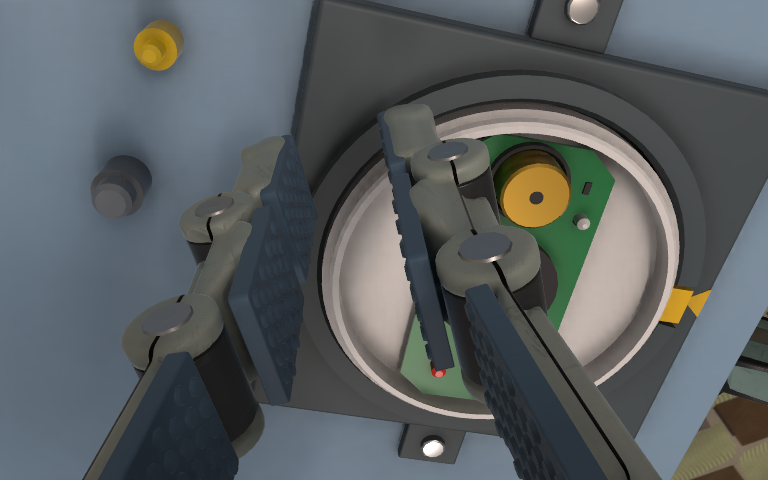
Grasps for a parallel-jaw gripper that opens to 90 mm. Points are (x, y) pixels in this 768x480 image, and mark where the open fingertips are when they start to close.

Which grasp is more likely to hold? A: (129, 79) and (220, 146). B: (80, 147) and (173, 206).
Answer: B

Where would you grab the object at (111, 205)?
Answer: [[69, 146], [180, 211]]

